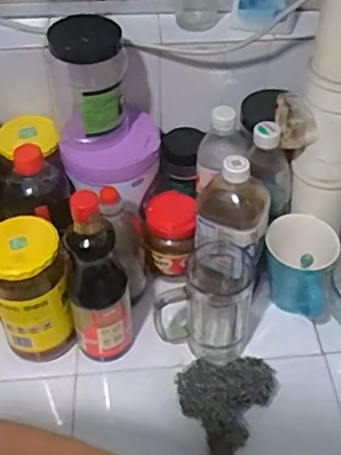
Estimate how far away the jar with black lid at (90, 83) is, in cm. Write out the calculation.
Opposite edges: (85, 14), (89, 137)
Actual span ≈ 15.3 cm
Apparent span = sqrt((89 - 85)^2 + (137 - 14)^2) = 123 px
Focal length ≈ 580 px
Distance from the camera = focal length * actual span / apparent span = 580 * 15.3 / 123 = 72.1 cm
